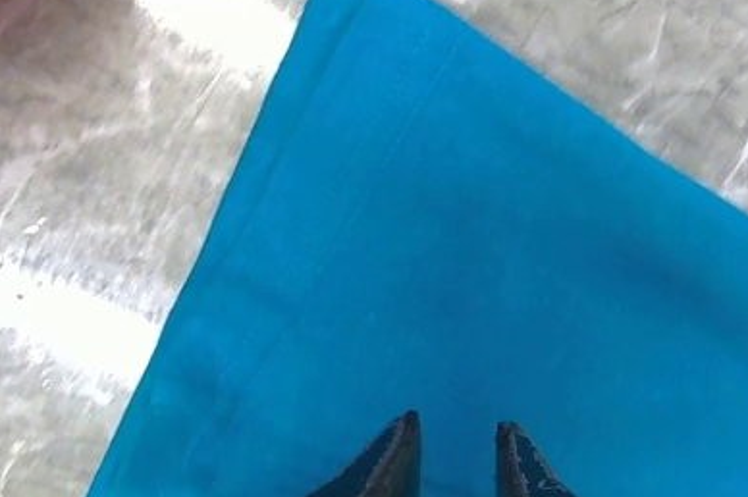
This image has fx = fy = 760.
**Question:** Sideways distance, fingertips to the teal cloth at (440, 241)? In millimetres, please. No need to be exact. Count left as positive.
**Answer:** +6

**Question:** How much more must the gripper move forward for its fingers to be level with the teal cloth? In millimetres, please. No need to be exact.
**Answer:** 52

